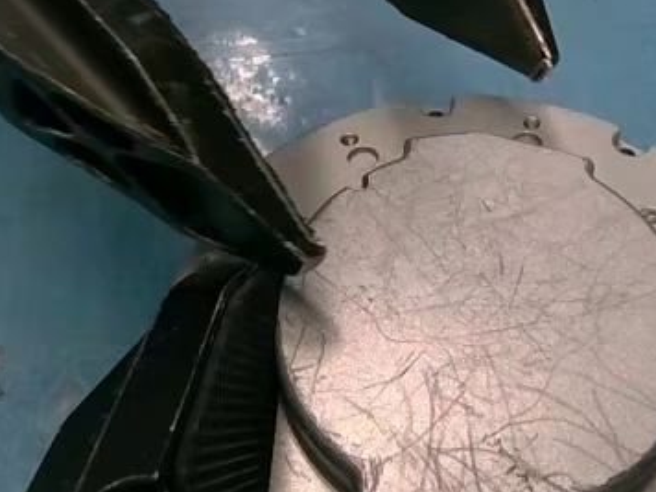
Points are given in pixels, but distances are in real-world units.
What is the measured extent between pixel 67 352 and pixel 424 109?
2.96 inches

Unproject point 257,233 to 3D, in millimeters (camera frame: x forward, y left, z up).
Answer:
(78, 7, 1)

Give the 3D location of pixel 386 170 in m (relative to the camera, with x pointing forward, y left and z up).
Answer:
(0.105, -0.009, 0.011)

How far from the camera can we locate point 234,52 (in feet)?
0.580

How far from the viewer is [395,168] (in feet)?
0.344

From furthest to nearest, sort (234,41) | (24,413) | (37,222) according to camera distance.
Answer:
(234,41) → (37,222) → (24,413)

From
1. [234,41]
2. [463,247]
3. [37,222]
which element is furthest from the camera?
[234,41]

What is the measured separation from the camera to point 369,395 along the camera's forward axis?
0.084 metres

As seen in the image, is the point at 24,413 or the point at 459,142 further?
the point at 24,413

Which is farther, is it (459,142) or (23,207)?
(23,207)

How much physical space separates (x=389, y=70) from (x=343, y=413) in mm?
109

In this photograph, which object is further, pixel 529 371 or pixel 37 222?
pixel 37 222

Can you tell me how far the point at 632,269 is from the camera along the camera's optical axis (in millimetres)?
92

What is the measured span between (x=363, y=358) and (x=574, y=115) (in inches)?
2.33

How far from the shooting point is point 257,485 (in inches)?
3.24

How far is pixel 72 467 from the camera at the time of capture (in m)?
0.066

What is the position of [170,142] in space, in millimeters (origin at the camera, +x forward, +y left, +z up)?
(74, 16, 10)

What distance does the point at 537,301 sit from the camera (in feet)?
0.296

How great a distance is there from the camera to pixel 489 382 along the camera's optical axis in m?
0.084

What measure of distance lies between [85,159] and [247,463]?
1.47 inches

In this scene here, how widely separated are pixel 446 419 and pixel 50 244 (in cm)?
9.4

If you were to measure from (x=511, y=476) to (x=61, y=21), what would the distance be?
0.066 metres

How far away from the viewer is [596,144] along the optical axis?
0.113 meters
